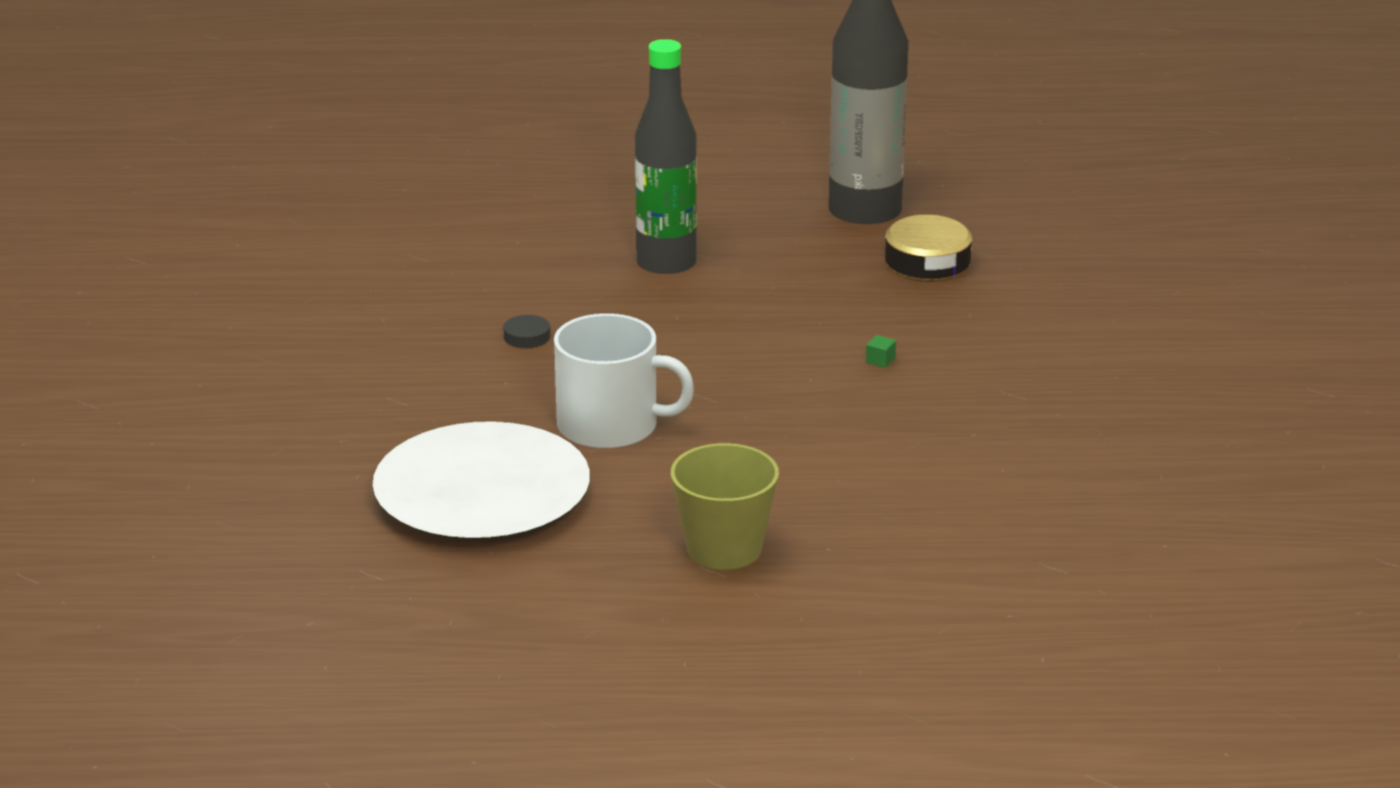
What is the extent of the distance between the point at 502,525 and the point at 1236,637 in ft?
2.010

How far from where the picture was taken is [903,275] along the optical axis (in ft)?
8.967

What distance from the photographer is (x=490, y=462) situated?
2.433 m

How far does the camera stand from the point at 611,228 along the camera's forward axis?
2.831 metres

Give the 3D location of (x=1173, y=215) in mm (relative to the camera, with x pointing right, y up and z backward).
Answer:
(487, 184, -2856)

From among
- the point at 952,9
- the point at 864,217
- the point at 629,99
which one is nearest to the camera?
the point at 864,217

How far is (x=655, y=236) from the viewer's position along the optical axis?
8.942ft

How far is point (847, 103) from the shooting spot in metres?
2.778

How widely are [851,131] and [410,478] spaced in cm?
65.4

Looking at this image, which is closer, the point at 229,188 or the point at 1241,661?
the point at 1241,661

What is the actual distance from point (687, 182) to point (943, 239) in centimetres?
25.9

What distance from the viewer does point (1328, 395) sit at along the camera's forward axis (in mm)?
2540

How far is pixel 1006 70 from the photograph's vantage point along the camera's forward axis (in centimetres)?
317.3

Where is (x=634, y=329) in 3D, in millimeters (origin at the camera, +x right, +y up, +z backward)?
(-59, 58, -2491)

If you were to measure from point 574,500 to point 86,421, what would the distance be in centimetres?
47.5

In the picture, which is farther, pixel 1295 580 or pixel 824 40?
pixel 824 40

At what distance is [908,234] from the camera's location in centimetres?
274.2
